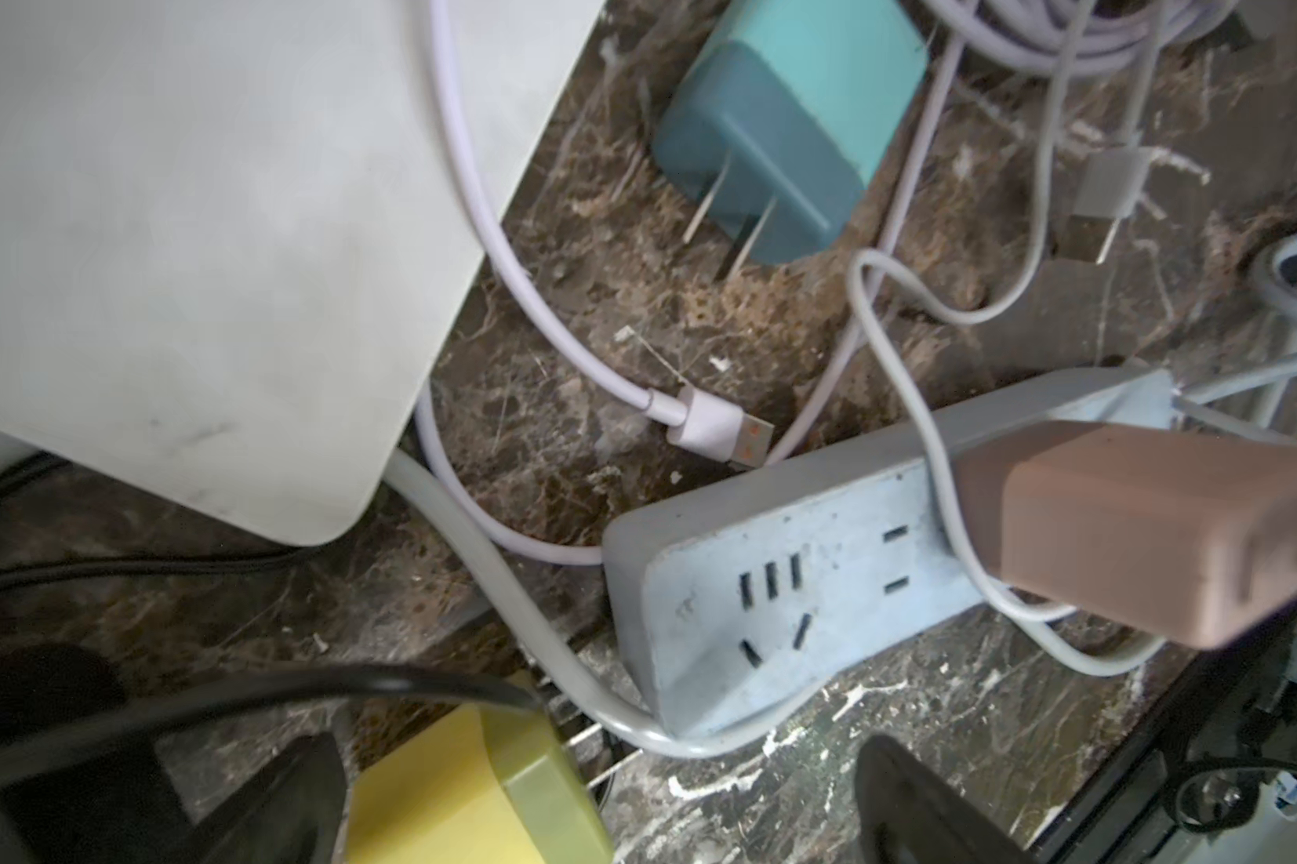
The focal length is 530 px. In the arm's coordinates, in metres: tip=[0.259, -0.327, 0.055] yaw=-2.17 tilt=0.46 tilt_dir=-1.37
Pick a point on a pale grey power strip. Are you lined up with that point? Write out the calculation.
Pale grey power strip: at (790, 568)
Going straight down, the gripper lands at: (567, 710)
Error right in the image ≈ 0.047 m
Error up in the image ≈ 0.026 m
Image right, in the arm's axes = (cos(yaw), sin(yaw)) = (cos(-2.17), sin(-2.17)) = (-0.564, -0.826)
Image up, in the arm's axes = (-sin(yaw), cos(yaw)) = (0.826, -0.564)
Move = error right × image right + error up × image up = 0.047 × (-0.564, -0.826) + 0.026 × (0.826, -0.564) = (-0.005, -0.053) m
Target = tip + move = (0.259, -0.327) + (-0.005, -0.053) = (0.254, -0.380) m
Distance to move = √((-0.005)² + (-0.053)²) = 0.053 m
Lined up (within 0.02 m)? 0.053 ≥ 0.02, so no
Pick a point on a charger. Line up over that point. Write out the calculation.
Charger: at (796, 91)
Going straight down, the gripper lands at: (567, 710)
Error right in the image ≈ 0.044 m
Error up in the image ≈ 0.115 m
Image right, in the arm's axes = (cos(yaw), sin(yaw)) = (cos(-2.17), sin(-2.17)) = (-0.564, -0.826)
Image up, in the arm's axes = (-sin(yaw), cos(yaw)) = (0.826, -0.564)
Move = error right × image right + error up × image up = 0.044 × (-0.564, -0.826) + 0.115 × (0.826, -0.564) = (0.070, -0.101) m
Target = tip + move = (0.259, -0.327) + (0.070, -0.101) = (0.329, -0.428) m
Distance to move = √(0.070² + (-0.101)²) = 0.123 m
Already lined up (within 0.02 m)? 0.123 ≥ 0.02, so no
